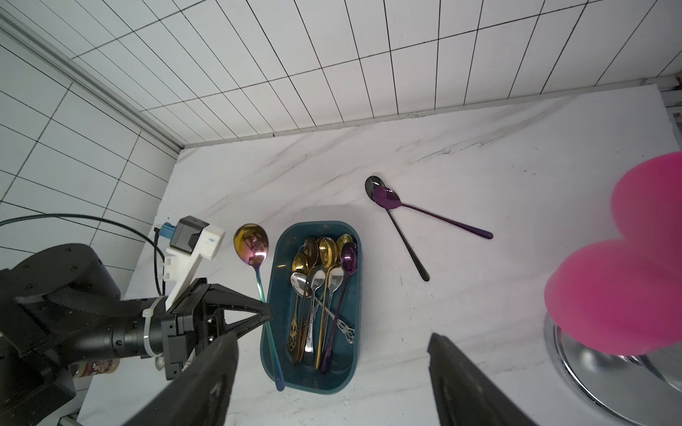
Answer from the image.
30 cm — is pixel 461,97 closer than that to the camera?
no
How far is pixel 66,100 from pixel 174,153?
approximately 27.3 cm
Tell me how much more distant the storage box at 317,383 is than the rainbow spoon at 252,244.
approximately 6.2 cm
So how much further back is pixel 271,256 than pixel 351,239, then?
approximately 8.9 cm
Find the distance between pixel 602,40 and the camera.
approximately 35.0 cm
